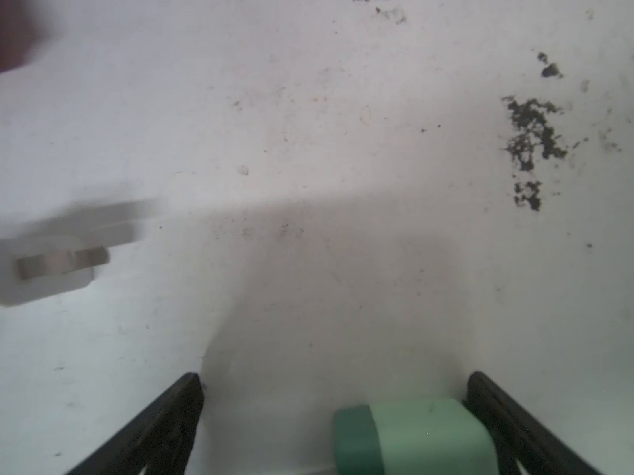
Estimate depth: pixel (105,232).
4.2 inches
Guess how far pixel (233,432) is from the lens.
3.9 inches
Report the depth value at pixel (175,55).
4.6 inches
